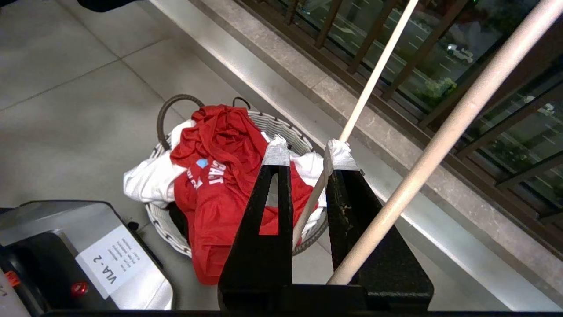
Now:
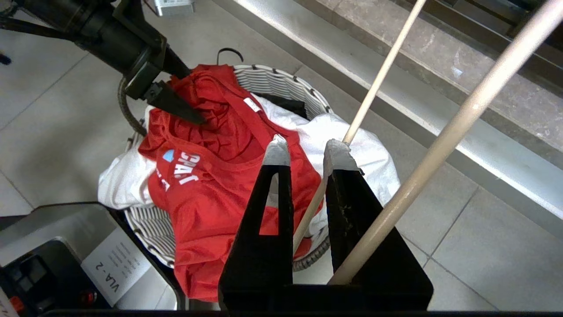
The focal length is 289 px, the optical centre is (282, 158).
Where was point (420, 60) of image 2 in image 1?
[366, 132]
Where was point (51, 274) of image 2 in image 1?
[41, 265]
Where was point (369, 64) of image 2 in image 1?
[328, 131]
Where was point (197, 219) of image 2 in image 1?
[218, 213]
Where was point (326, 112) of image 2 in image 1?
[311, 152]
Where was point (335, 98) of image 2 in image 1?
hidden
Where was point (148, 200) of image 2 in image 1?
[170, 198]
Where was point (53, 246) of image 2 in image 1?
[46, 238]
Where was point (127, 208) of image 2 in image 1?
[148, 203]
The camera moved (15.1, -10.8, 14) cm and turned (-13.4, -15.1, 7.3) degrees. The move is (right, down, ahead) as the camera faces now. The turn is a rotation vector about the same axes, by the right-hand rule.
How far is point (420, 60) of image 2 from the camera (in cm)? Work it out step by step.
Match in image 1: (366, 132)
Lens distortion: small
With the camera's turn undone = (366, 132) rotated by (13.4, 15.1, -7.3) degrees = (456, 35)
Shift in x = 456 - 420 = 36 px
Pixels from centre = 456 - 282 = 174 px
Depth = (focal length · move right - pixels from centre · move ahead) / shift = (289 · 15.1 - 174 · 14) / 36 = (4363.9 - 2436) / 36 = 1927.9 / 36 = 53.6 cm
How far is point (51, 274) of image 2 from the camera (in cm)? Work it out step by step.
Match in image 1: (41, 265)
Lens distortion: small
With the camera's turn undone = (41, 265) rotated by (13.4, 15.1, -7.3) degrees = (166, 202)
Shift in x = 166 - 51 = 115 px
Pixels from centre = 166 - 282 = -116 px
Depth = (focal length · move right - pixels from centre · move ahead) / shift = (289 · 15.1 - (-116) · 14) / 115 = (4363.9 - (-1624)) / 115 = 5987.9 / 115 = 52.1 cm
